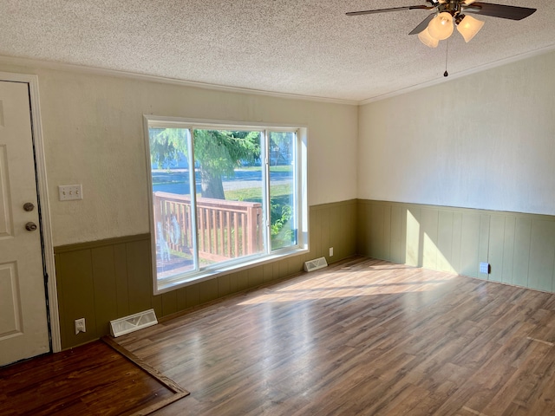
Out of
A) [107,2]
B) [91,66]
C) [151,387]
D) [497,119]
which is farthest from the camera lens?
[497,119]

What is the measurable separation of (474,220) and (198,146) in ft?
10.7

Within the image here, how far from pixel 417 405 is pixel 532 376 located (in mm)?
896

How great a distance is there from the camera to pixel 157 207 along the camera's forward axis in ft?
11.9

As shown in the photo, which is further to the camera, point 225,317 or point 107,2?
point 225,317

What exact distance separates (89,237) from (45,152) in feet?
2.37

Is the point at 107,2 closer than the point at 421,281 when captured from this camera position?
Yes

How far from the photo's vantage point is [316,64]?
142 inches

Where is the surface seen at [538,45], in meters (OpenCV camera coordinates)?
(2.51, -1.57, 3.74)

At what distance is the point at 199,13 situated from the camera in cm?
233

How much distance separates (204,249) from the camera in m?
4.06

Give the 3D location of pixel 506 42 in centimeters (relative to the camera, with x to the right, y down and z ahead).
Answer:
(212, -152, 358)

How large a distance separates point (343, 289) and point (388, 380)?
1809 mm

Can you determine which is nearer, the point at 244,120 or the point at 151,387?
the point at 151,387

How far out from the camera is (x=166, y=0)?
2.12m

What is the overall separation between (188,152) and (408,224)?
121 inches

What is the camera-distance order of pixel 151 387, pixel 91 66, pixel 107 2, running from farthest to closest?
pixel 91 66, pixel 151 387, pixel 107 2

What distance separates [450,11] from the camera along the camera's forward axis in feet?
6.67

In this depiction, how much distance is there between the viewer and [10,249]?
2.77 m

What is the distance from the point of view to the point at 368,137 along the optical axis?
5539 mm

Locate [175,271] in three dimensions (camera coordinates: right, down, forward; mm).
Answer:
(-1009, 631, 3836)

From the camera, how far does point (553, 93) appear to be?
3908mm

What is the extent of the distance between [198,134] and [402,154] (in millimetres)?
2784
